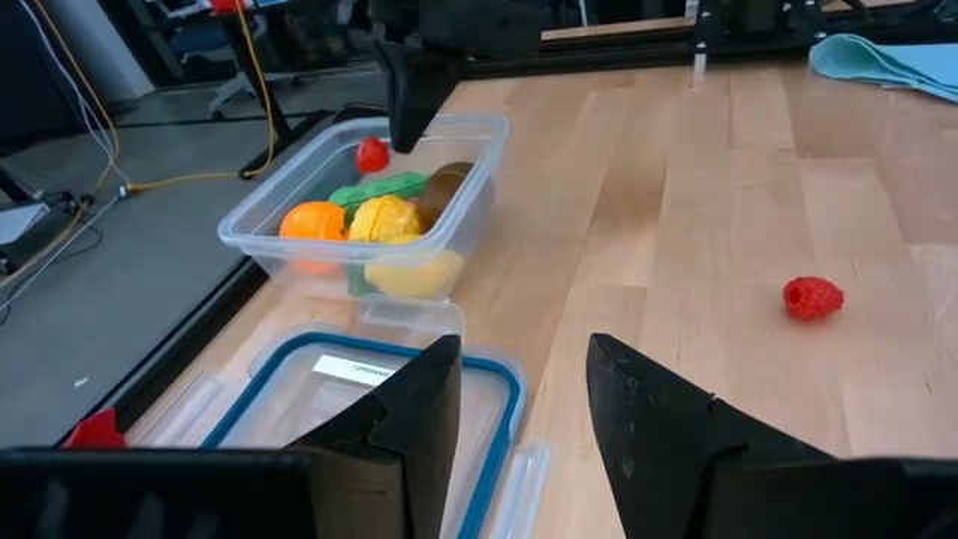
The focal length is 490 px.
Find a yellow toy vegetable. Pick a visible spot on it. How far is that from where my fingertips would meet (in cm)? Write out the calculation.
Where the fingertips would meet: at (528, 359), depth ≈ 11.0 cm
Yellow toy vegetable: at (386, 217), depth ≈ 33.5 cm
Forward = object depth − fingertip depth = 33.5 − 11.0 = 22.5 cm
Right of the fingertips ≈ -7.7 cm
Down from the fingertips ≈ -5.8 cm
Distance = √(forward² + right² + down²) = √(22.5² + (-7.7)² + (-5.8)²) = 24.5 cm
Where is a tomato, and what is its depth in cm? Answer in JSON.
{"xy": [374, 150], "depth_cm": 41.4}
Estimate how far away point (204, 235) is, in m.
2.176
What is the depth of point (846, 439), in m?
0.206
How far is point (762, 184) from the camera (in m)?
0.349
